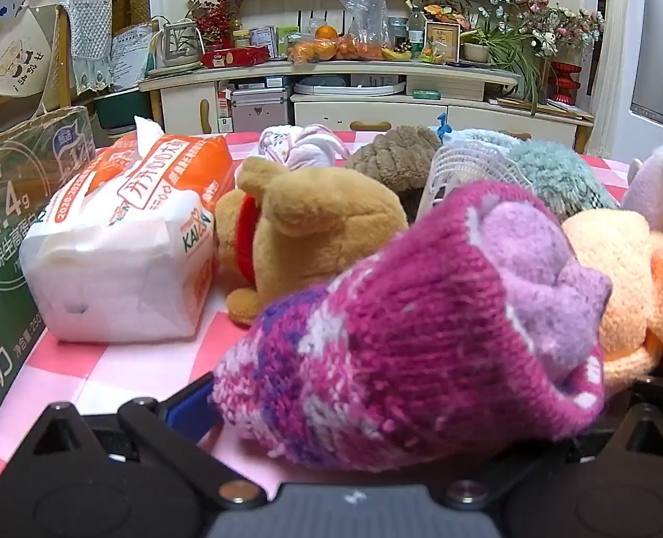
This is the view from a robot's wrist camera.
### For this image, determine the depth of the tissue pack at (124, 247). No need to be exact.
14 centimeters

### From the viewpoint of this shot, is the pink checked tablecloth at (114, 365) under 7.4 centimeters away? Yes or no?
No

### Depth to the surface at (452, 46), please. No need to be exact.
116 centimeters

### Compute the depth of the tan teddy bear at (305, 226) in camera coordinates. No need to be exact.
14 centimeters

### camera to the surface at (130, 28) distance pls
No need to be exact.
130 centimeters

